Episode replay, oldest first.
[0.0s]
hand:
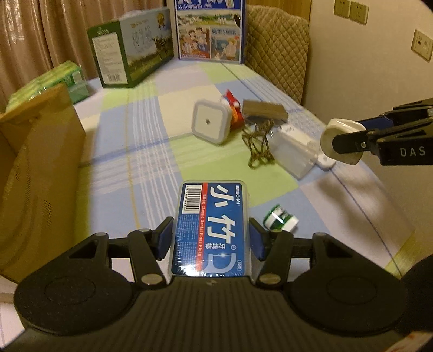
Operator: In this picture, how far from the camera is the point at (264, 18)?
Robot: about 23.2 inches
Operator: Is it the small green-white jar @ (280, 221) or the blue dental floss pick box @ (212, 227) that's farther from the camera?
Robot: the small green-white jar
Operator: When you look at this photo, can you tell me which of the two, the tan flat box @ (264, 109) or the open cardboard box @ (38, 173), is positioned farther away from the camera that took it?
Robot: the tan flat box
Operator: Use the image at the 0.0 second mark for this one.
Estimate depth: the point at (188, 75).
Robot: about 21.1 inches
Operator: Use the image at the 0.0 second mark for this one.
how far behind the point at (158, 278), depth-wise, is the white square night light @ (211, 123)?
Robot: about 10.3 inches
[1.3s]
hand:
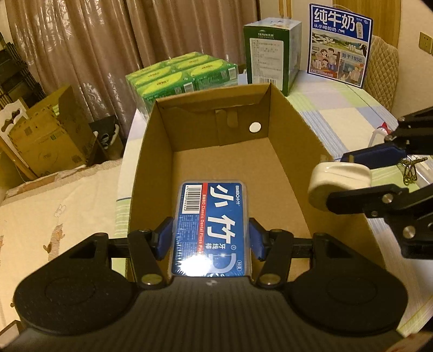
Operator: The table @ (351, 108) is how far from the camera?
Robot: about 18.6 inches
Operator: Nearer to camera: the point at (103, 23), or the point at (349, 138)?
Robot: the point at (349, 138)
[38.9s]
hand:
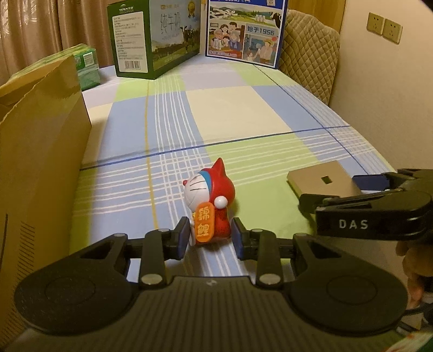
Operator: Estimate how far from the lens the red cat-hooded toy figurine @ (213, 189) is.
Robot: about 6.0 inches
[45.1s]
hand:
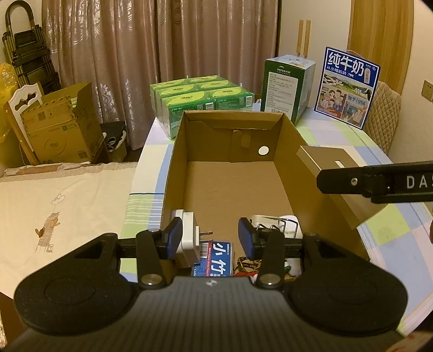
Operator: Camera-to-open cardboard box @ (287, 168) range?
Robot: about 15.5 inches
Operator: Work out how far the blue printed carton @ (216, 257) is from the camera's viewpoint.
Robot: about 10.3 inches
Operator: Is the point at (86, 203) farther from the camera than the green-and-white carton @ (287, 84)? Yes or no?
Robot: yes
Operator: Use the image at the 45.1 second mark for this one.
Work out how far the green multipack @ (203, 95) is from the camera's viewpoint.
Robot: about 21.6 inches
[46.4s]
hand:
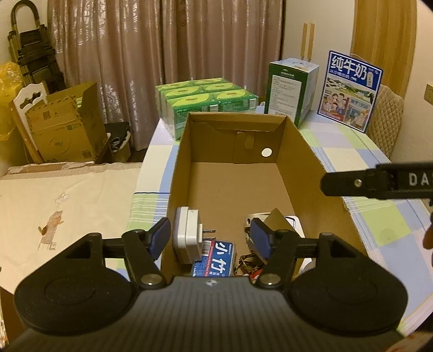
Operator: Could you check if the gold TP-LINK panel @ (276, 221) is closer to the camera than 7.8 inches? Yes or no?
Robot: no
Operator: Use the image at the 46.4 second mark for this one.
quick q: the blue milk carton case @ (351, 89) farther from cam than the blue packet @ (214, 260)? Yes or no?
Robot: yes
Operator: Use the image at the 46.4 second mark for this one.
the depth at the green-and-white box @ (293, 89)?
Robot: about 21.3 inches
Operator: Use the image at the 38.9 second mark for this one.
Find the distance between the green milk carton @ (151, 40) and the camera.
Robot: about 14.0 inches
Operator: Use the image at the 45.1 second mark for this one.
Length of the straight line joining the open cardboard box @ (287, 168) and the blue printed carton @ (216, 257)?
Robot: about 9.2 inches
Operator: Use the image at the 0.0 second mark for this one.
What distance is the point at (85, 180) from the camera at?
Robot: about 11.4 inches
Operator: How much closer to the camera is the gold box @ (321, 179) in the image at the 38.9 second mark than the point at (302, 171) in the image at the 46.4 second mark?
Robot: 5.1 inches
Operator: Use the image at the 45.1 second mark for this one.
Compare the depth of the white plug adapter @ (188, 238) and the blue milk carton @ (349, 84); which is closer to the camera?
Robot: the white plug adapter
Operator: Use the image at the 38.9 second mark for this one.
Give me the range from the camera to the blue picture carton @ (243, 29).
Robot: about 18.4 inches
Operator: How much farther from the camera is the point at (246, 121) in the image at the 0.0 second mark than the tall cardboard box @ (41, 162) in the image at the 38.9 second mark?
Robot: 9.7 inches
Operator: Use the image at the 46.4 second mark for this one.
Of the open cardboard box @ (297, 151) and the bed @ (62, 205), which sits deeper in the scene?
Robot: the bed
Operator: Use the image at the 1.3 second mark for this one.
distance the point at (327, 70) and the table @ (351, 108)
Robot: about 8.6 inches
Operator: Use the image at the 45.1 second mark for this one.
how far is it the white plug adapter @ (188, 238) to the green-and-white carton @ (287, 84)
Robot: about 20.7 inches
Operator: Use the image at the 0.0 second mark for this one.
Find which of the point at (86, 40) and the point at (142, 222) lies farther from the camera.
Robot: the point at (86, 40)
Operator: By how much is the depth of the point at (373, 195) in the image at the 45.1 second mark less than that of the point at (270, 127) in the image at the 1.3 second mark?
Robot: 11.8 inches
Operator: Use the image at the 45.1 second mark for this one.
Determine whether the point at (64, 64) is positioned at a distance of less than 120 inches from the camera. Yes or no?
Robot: yes
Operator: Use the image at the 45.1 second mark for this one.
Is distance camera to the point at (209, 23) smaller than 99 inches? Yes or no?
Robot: yes
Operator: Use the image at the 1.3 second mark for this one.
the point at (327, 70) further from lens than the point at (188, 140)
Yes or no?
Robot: yes
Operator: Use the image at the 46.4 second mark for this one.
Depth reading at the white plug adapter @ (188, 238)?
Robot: about 9.0 inches
